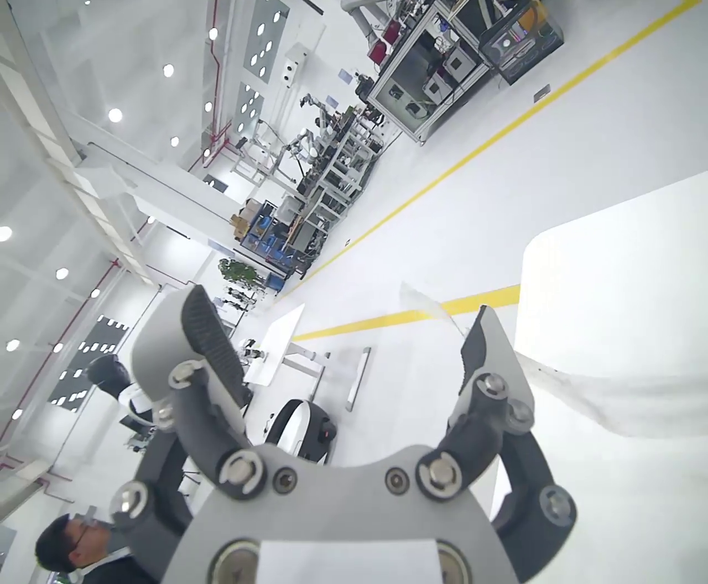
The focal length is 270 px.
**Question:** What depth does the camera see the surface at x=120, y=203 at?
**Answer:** Depth: 539.1cm.

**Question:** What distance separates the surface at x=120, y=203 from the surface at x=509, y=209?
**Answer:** They're about 712.0cm apart.

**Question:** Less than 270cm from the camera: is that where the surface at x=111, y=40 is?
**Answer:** Nope

